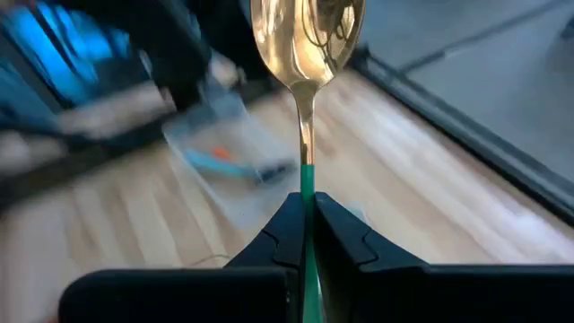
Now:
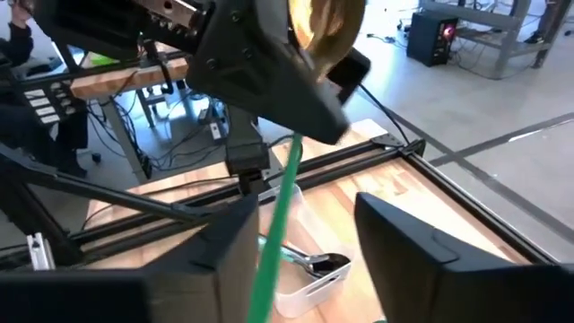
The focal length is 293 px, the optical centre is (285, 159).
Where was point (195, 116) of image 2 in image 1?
[124, 56]
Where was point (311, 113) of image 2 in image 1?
moved
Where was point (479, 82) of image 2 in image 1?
out of view
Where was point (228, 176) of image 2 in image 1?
[161, 100]
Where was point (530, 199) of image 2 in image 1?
[462, 110]
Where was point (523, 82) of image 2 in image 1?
out of view
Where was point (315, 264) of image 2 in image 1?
[263, 175]
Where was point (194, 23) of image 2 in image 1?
moved
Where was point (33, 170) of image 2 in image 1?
out of view
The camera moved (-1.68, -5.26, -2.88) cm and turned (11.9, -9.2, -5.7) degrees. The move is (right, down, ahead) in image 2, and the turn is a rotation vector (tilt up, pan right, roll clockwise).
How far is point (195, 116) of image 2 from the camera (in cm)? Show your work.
In image 1: (124, 56)
Lens distortion: small
With the camera's turn undone = (124, 56) rotated by (-11.9, 9.2, 5.7) degrees = (194, 114)
Disparity in y = 114 - 116 = -2 px, too small to triangulate
Estimated depth ≈ 258.7 cm
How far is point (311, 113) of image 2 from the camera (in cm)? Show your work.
In image 1: it moved, so can't triangulate
Estimated depth ≈ 12.0 cm
